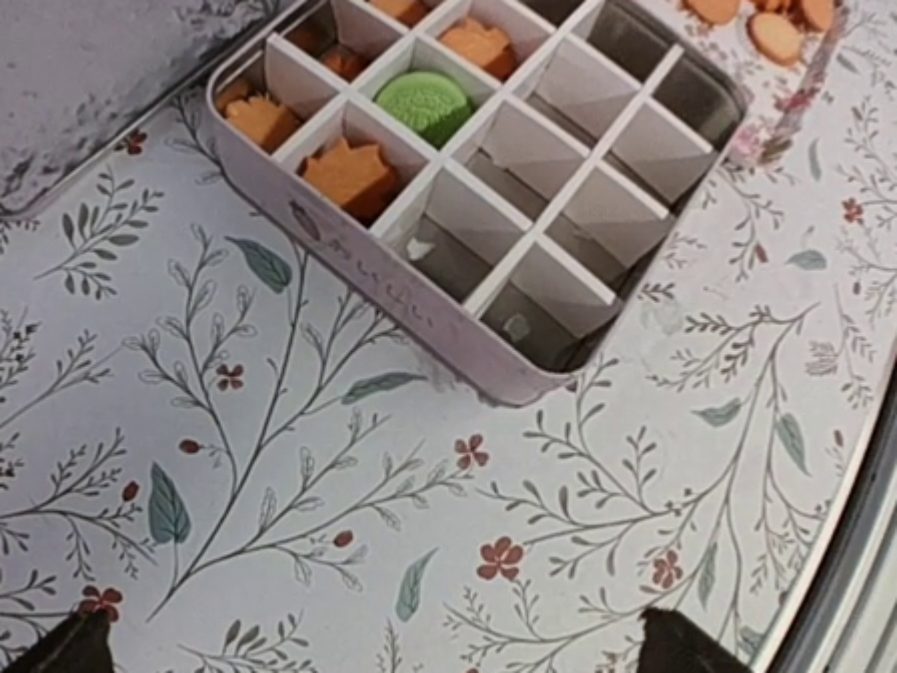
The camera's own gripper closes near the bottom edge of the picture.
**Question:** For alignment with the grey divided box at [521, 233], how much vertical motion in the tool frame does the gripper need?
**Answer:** 0.5 cm up.

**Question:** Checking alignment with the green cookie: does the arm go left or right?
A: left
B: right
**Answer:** B

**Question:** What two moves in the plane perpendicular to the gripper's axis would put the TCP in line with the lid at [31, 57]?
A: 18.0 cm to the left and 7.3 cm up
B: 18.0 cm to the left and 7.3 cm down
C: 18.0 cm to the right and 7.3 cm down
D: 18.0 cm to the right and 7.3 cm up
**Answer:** A

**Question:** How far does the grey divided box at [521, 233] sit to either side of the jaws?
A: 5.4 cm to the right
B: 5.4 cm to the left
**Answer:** A

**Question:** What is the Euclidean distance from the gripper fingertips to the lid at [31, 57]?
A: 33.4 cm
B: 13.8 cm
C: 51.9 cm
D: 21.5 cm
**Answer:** A

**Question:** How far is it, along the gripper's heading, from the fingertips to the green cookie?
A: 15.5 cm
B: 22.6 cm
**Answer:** B

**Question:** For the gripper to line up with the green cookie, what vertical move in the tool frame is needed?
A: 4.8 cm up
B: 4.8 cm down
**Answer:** A

